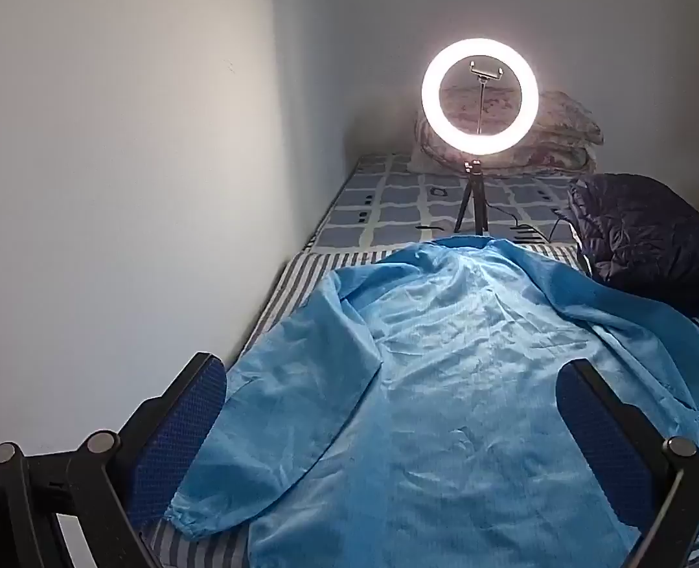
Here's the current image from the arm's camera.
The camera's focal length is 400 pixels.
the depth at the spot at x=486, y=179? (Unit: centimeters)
138 centimetres.

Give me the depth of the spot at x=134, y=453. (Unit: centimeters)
7 centimetres.

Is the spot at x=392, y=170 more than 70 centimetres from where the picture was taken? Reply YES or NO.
YES.

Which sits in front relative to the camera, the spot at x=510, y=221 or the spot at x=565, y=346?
The spot at x=565, y=346.

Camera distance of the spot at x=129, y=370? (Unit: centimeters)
42 centimetres.

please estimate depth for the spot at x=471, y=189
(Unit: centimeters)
91 centimetres.

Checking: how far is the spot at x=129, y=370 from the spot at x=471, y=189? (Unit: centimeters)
82 centimetres.

